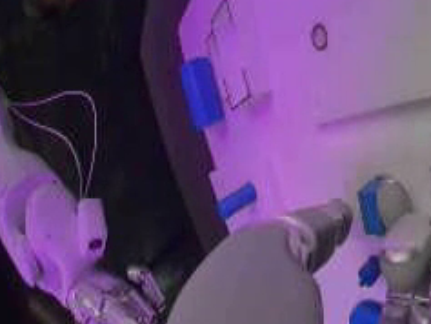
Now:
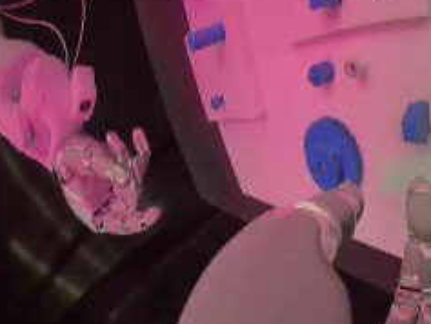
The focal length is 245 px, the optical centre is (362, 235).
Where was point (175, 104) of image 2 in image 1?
[201, 219]
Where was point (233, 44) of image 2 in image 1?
[267, 208]
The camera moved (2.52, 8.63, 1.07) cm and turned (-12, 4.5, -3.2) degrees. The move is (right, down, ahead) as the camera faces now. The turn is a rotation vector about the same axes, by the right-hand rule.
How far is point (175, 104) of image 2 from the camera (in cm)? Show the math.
Match in image 1: (201, 219)
Lens distortion: too large to triangulate
Estimated depth: about 41.5 cm
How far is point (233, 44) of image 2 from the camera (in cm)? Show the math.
Match in image 1: (267, 208)
Lens distortion: too large to triangulate
Estimated depth: about 20.5 cm
